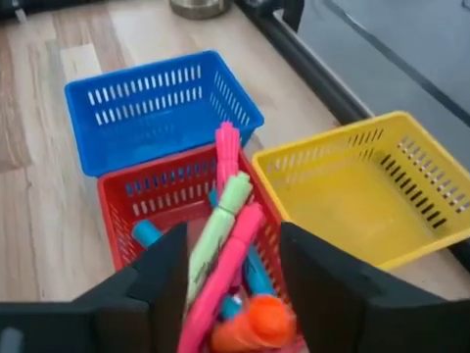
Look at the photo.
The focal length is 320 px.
Question: With the camera turning leftward, would whatever is at the centre of the current view leave the shot earlier or later than the yellow bin seen at [366, 182]?
A: later
B: earlier
Answer: A

Question: I want a half-size crop that excludes the yellow bin seen at [366, 182]. Which half do I discard, right or left?
A: left
B: right
Answer: B

